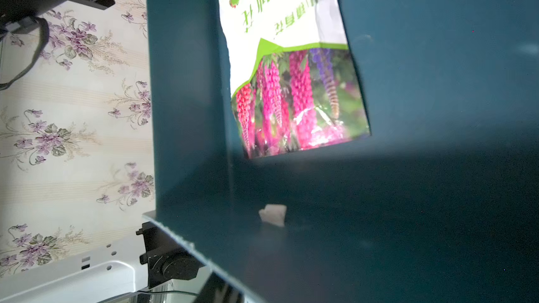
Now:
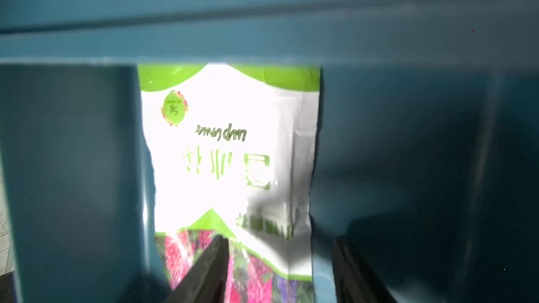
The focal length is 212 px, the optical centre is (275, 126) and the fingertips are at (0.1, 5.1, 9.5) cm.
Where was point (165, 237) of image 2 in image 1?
[236, 95]
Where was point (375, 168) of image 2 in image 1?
out of view
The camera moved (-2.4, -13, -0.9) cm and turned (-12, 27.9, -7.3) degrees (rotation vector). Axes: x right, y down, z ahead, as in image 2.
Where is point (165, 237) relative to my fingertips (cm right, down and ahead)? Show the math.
Same point in image 1: (236, 95)
Lens distortion: small
Corrected for the turn = (236, 95) rotated by (12, -27.9, 7.3) degrees = (109, 17)
Parallax in y = 17 - 237 = -220 px
Pixels from centre = 17 - 126 = -109 px
Depth = (focal length * move down - pixels from centre * move ahead) / parallax = (212 * (-13) - (-109) * (-0.9)) / (-220) = (-2756 - 98.1) / (-220) = -2854.1 / (-220) = 13.0 cm
Right of the camera ≈ -6.7 cm
Down from the camera ≈ 6.4 cm
From the fingertips = (right, down, depth) - fingertips = (-6.7, 6.4, 13.0) - (0.1, 5.1, 9.5) = (-6.8, 1.3, 3.5) cm
Would the fingertips close on that exact spot? no
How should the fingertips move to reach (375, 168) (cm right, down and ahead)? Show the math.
Same point in image 1: out of view, so can't triangulate
Depth by eye ≈ 9.1 cm
Right of the camera = (x - centre x) * depth / focal length = (375 - 275) * 9.1 / 212 = 4.3 cm
Down from the camera = (y - centre y) * depth / focal length = (168 - 126) * 9.1 / 212 = 1.8 cm
From the fingertips = (right, down, depth) - fingertips = (4.3, 1.8, 9.1) - (0.1, 5.1, 9.5) = (4.2, -3.3, -0.4) cm
Would the fingertips close on that exact spot? no
